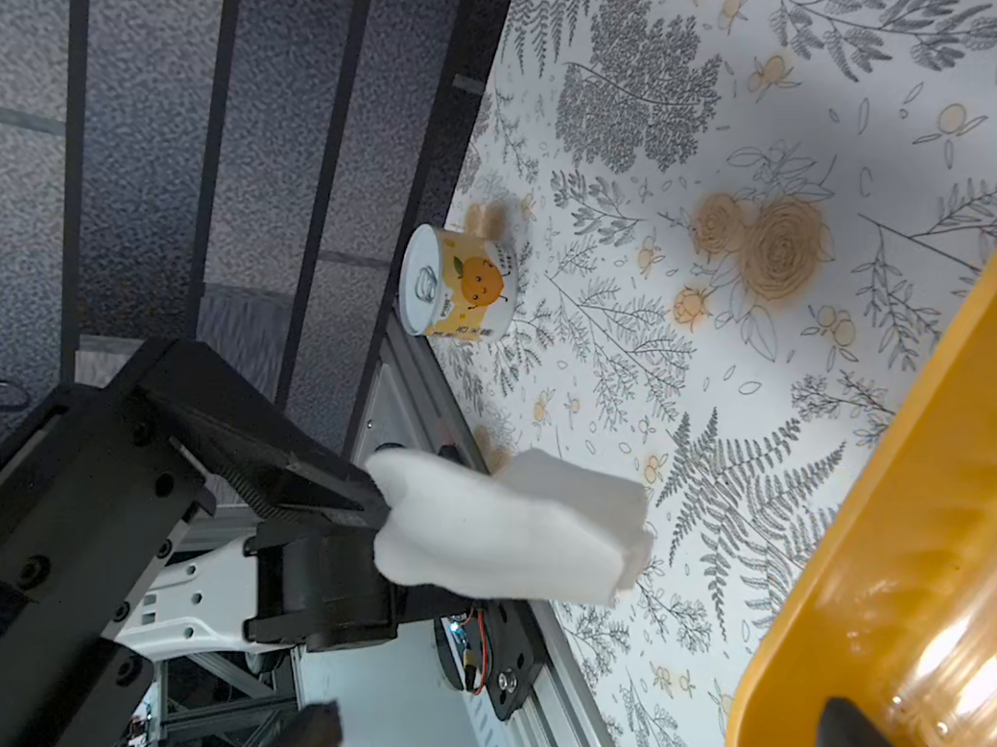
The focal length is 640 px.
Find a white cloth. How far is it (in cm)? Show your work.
Position in the image: (535, 530)
Edge pixels: (389, 517), (645, 532)
Span in pixels = √((645 - 389)² + (532 - 517)²) = 256 px
Actual span ≈ 6.8 cm
Depth = focal length · actual span / span in pixels = 640 · 6.8 / 256 = 17.0 cm
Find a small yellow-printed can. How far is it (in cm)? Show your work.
Position in the image: (459, 295)
Edge pixels: (400, 276), (516, 292)
Span in pixels = √((516 - 400)² + (292 - 276)²) = 117 px
Actual span ≈ 8.9 cm
Depth = focal length · actual span / span in pixels = 640 · 8.9 / 117 = 48.7 cm
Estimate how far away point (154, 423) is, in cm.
18.4
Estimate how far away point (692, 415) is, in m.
0.318
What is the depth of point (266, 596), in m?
0.388
